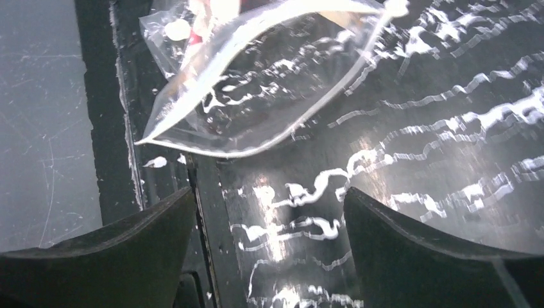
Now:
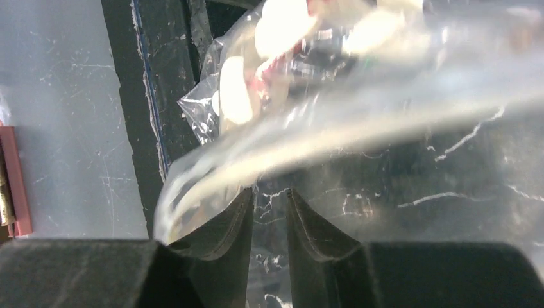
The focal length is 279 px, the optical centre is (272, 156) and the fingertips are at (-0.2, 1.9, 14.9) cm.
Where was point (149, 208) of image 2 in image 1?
[106, 178]
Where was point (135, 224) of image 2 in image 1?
[83, 200]
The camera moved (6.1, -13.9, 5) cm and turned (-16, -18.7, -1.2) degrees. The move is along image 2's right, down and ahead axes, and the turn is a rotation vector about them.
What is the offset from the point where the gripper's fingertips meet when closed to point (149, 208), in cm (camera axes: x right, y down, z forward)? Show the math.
Same point in image 1: (106, 178)
Lens distortion: small
Without the rotation = (106, 178) rotated by (16, 18.7, 1.2) degrees = (211, 98)
Shift in y = 98 - 208 = -110 px
Pixels from centre = 98 - 156 = -58 px
Depth = (focal length · move down - pixels from centre · move ahead) / shift = (279 · (-13.9) - (-58) · 5) / (-110) = (-3878.1 - (-290)) / (-110) = -3588.1 / (-110) = 32.6 cm
Right of the camera = (x - centre x) · depth / focal length = (149 - 272) · 32.6 / 279 = -14.4 cm
Down from the camera = (y - centre y) · depth / focal length = (208 - 156) · 32.6 / 279 = 6.1 cm
From the fingertips = (right, down, depth) - fingertips = (-14.4, 6.1, 32.6) - (-0.2, 1.9, 14.9) = (-14.2, 4.2, 17.7) cm
Between the fingers? no
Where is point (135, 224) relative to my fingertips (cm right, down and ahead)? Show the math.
Same point in image 1: (83, 200)
Lens distortion: small
Without the rotation = (83, 200) rotated by (16, 18.7, 1.2) degrees = (196, 118)
Shift in y = 118 - 224 = -106 px
Pixels from centre = 118 - 156 = -38 px
Depth = (focal length · move down - pixels from centre · move ahead) / shift = (279 · (-13.9) - (-38) · 5) / (-106) = (-3878.1 - (-190)) / (-106) = -3688.1 / (-106) = 34.8 cm
Right of the camera = (x - centre x) · depth / focal length = (135 - 272) · 34.8 / 279 = -17.1 cm
Down from the camera = (y - centre y) · depth / focal length = (224 - 156) · 34.8 / 279 = 8.5 cm
From the fingertips = (right, down, depth) - fingertips = (-17.1, 8.5, 34.8) - (-0.2, 1.9, 14.9) = (-16.9, 6.6, 19.9) cm
Between the fingers? no
